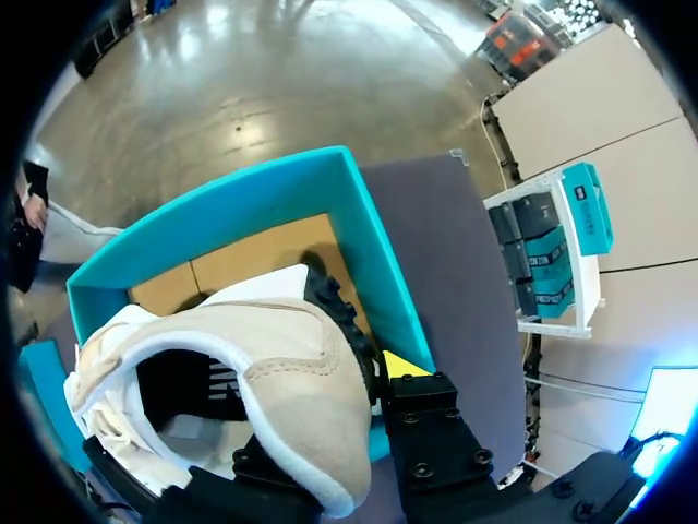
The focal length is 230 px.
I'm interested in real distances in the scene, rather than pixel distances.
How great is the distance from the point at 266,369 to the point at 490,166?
80.34 inches

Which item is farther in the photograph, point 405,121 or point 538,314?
point 405,121

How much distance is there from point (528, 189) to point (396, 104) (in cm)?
110.3

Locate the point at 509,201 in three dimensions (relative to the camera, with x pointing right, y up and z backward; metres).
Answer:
(0.776, 0.357, -1.013)

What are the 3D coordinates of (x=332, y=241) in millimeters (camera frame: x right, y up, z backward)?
(-45, 37, -318)

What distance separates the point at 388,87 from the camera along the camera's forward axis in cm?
136.1

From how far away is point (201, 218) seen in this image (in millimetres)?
181

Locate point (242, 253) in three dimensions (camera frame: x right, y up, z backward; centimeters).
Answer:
(-16.4, 2.0, -27.9)

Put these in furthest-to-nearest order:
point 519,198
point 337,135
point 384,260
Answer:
point 337,135, point 519,198, point 384,260

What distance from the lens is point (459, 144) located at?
1.482 m

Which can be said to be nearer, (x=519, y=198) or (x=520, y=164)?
(x=519, y=198)

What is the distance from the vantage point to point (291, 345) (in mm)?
74

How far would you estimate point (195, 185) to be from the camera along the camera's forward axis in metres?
0.929

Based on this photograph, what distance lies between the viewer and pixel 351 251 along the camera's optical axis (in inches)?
10.65

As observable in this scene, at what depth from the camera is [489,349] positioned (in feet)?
1.298

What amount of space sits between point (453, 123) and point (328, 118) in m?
1.019

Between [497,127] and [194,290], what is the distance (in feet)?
7.959

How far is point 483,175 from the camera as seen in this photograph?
1.518m

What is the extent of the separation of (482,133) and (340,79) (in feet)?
4.246

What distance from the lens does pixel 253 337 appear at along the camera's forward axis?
0.232ft

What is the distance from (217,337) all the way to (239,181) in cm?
15.0

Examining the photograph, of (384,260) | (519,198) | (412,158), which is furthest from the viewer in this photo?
(519,198)

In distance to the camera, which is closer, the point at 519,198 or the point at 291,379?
the point at 291,379
